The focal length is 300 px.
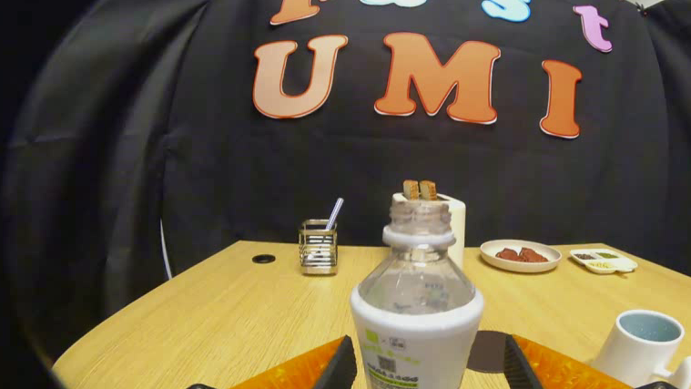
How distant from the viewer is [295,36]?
2.488 ft

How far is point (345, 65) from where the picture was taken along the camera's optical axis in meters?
0.732

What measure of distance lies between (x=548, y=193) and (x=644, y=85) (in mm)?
773

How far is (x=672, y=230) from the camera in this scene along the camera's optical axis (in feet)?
2.018

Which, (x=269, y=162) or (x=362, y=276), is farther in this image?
(x=269, y=162)

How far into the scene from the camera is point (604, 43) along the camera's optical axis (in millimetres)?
664

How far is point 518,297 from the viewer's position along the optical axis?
38.8 cm

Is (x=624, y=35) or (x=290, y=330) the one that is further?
(x=624, y=35)

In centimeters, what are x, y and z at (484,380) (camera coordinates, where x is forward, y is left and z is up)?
(20.8, -11.9, -20.4)

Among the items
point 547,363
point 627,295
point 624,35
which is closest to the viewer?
point 547,363

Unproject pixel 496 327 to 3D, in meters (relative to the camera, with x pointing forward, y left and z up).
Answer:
(0.310, -0.184, -0.197)

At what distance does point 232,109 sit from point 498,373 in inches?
34.71

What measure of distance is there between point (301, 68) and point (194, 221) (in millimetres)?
564

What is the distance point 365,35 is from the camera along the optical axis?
0.728 m

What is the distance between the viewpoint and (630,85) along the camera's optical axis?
0.657 meters

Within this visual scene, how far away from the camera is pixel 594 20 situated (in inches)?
26.25

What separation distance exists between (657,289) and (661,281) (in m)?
0.063

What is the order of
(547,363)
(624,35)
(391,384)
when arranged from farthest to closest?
1. (624,35)
2. (391,384)
3. (547,363)

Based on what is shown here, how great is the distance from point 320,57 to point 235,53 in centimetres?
29.1

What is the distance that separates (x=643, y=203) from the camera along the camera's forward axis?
660 mm

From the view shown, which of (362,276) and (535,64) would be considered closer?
(362,276)

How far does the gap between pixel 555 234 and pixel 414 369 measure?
0.833m

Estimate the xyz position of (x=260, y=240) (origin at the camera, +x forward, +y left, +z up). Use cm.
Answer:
(80.0, 24.0, -13.6)
